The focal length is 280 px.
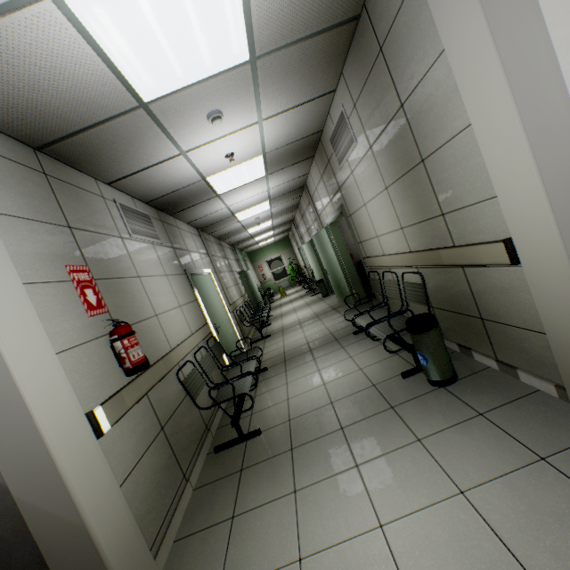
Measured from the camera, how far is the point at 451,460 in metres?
1.85

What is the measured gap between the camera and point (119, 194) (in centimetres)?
368

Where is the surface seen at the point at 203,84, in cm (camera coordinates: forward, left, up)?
(246, 70, 173)

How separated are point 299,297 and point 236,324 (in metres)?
5.78

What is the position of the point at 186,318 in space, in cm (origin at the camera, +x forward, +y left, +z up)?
(419, 145, -49)

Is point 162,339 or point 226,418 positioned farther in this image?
point 226,418

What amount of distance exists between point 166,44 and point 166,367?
274 cm

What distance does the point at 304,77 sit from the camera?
9.60 ft

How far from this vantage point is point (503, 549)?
131cm

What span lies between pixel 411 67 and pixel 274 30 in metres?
1.08

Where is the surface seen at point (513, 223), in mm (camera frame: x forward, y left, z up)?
(1764, -1414, 378)

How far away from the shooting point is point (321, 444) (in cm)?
252

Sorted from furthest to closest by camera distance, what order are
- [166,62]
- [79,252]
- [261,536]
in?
1. [79,252]
2. [166,62]
3. [261,536]

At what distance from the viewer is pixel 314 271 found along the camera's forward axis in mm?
11000

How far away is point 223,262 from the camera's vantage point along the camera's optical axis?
898cm

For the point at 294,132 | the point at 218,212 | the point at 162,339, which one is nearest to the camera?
the point at 162,339

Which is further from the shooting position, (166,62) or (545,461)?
(166,62)

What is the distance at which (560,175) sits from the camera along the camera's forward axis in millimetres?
1509

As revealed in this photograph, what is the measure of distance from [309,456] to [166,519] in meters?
1.19

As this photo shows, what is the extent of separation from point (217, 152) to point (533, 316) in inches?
146

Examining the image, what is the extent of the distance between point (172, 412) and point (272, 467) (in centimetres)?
111

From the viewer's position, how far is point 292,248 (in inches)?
765
